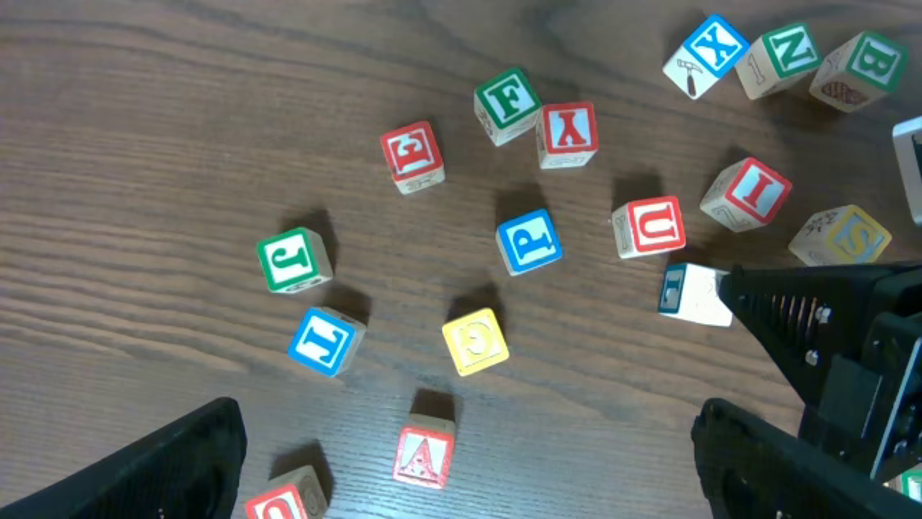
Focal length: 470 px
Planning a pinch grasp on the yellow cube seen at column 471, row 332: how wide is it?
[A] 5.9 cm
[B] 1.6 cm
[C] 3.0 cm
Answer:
[C] 3.0 cm
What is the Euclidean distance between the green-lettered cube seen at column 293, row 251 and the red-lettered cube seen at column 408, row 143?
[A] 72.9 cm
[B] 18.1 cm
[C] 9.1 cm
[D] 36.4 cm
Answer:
[C] 9.1 cm
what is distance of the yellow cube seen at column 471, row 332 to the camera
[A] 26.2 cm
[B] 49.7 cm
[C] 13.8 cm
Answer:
[A] 26.2 cm
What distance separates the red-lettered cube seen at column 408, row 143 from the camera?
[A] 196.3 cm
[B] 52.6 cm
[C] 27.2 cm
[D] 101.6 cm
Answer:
[C] 27.2 cm
